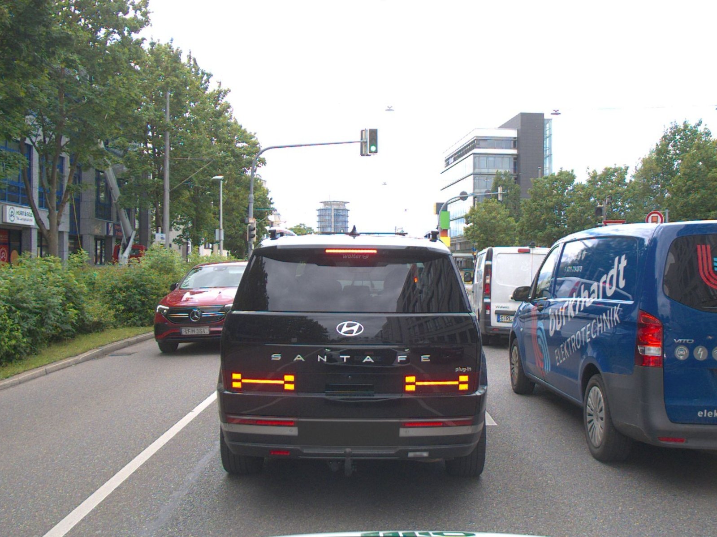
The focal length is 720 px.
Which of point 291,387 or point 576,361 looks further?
point 576,361

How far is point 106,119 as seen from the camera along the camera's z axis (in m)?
28.2

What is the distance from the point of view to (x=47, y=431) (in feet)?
23.1

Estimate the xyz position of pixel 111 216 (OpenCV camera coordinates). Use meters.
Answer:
(-15.45, -3.11, 45.78)

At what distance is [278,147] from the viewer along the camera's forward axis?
28349 mm

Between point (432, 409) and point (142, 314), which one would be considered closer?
point (432, 409)

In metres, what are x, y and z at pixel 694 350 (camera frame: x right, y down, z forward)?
(2.31, 0.53, 4.90)

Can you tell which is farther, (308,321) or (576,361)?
(576,361)

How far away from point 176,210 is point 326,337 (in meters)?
40.7

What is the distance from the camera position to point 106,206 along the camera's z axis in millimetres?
44742

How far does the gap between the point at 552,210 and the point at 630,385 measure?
64.3 m

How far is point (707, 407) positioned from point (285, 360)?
9.46 feet

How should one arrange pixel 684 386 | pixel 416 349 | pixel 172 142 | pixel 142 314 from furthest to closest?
pixel 172 142, pixel 142 314, pixel 684 386, pixel 416 349

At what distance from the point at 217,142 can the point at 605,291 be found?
45185 mm

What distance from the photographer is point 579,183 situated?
64.3 metres

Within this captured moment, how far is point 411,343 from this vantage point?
4.28 meters

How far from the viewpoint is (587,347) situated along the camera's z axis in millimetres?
6208

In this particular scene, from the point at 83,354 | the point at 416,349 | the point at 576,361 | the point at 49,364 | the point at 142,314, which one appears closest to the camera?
the point at 416,349

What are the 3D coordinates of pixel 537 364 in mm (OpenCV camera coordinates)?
(2033, 1050, 8190)

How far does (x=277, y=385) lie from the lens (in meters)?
4.46

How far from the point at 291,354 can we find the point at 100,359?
380 inches

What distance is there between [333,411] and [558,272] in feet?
13.3

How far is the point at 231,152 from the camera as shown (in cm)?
4866
